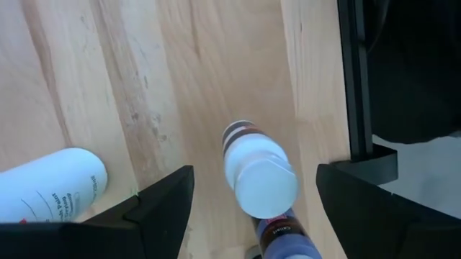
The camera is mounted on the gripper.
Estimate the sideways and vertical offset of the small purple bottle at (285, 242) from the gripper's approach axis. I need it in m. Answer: Move 0.021m to the right and 0.052m down.
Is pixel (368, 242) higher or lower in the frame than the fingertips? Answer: Pixel (368, 242) is lower in the frame.
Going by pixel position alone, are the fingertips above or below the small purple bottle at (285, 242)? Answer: In the frame, the fingertips are above the small purple bottle at (285, 242).
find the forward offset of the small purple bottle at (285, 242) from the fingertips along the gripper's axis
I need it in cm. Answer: About 1.0cm along the axis.
